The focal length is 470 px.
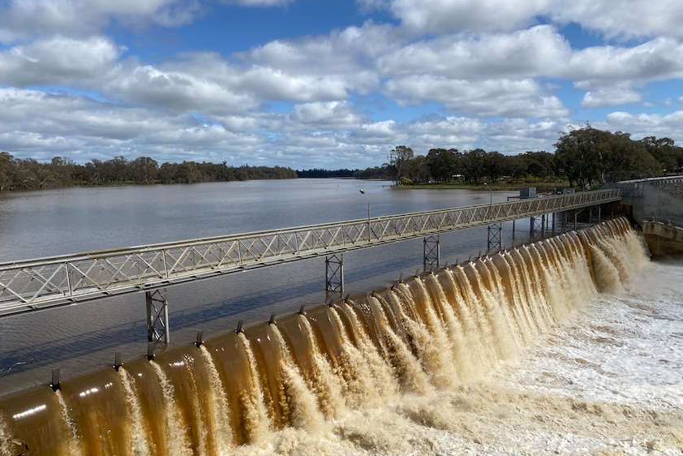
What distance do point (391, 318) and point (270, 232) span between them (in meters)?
5.57

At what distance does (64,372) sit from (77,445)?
13.3ft

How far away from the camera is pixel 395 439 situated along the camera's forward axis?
13186 mm

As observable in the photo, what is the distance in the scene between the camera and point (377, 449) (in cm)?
1268

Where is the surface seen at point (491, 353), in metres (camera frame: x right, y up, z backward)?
(6.16, -5.14, -19.28)

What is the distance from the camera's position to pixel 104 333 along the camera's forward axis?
1619cm

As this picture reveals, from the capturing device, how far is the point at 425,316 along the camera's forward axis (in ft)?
58.6

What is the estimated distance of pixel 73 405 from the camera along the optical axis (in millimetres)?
9619

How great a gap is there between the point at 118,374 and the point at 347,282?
1389 centimetres

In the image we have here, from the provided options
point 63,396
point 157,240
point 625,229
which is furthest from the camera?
point 625,229

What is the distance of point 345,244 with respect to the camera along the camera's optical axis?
811 inches

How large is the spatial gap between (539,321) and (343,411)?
44.2ft

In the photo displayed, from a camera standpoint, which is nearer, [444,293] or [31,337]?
[31,337]

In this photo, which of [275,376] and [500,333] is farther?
[500,333]

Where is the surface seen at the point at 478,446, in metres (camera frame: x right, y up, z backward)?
(3.86, -6.14, -13.20)

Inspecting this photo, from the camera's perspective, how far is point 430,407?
48.4 feet

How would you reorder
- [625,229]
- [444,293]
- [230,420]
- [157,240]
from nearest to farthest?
[230,420] < [444,293] < [157,240] < [625,229]

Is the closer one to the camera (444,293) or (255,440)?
(255,440)

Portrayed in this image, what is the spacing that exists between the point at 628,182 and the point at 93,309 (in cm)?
5036

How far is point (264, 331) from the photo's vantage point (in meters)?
13.4

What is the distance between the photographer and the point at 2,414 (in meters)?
8.86

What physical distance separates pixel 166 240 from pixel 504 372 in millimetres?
24554

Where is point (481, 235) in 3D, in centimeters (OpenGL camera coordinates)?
(1167, -66, -3931)
